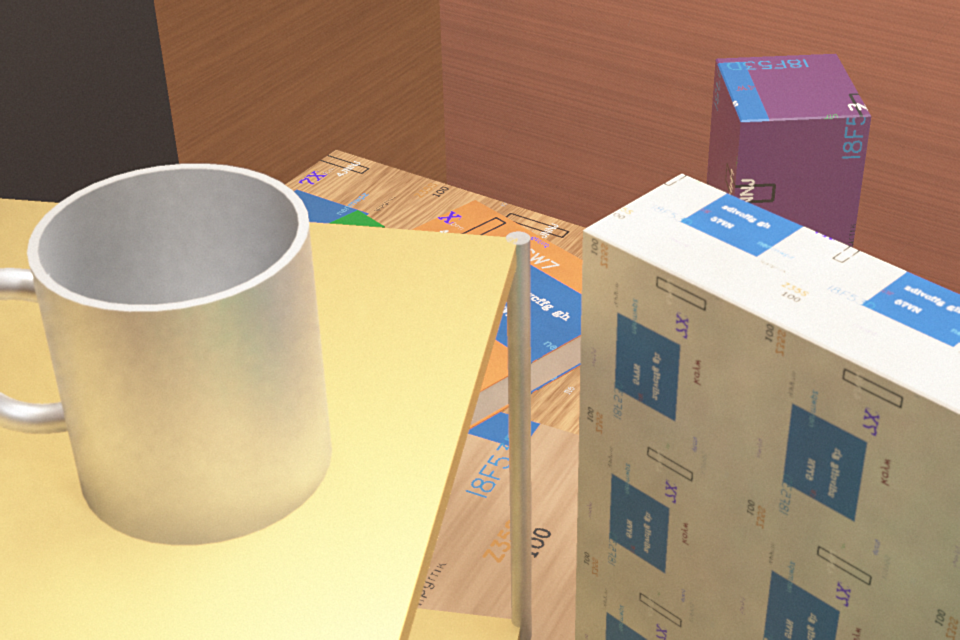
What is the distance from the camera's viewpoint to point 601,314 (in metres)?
0.538

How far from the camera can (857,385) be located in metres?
0.464

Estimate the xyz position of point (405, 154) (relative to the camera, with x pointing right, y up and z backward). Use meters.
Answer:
(-0.137, 0.304, -2.783)

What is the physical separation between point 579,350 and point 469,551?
0.177 meters

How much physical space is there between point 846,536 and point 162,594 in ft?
0.720

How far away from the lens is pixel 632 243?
517 millimetres

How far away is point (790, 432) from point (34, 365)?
27.3 cm

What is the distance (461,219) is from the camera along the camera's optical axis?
103.6 centimetres

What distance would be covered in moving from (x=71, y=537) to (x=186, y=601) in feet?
0.165

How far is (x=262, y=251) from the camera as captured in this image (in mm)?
502

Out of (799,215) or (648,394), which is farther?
(799,215)

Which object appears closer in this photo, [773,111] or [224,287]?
[224,287]

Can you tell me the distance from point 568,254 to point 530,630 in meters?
0.318

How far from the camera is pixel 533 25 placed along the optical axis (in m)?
1.213

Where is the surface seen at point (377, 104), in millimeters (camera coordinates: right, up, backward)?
(-199, 419, -2950)

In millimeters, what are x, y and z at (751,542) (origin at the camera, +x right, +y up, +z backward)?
(95, -78, -532)

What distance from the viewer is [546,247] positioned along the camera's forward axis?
1005 mm

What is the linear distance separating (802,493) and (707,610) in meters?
0.086

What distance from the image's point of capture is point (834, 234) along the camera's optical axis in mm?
812

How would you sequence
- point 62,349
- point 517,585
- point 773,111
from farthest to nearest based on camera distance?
point 773,111 > point 517,585 > point 62,349

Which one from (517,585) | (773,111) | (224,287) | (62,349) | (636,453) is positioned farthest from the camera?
(773,111)

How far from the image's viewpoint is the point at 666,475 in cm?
55.0
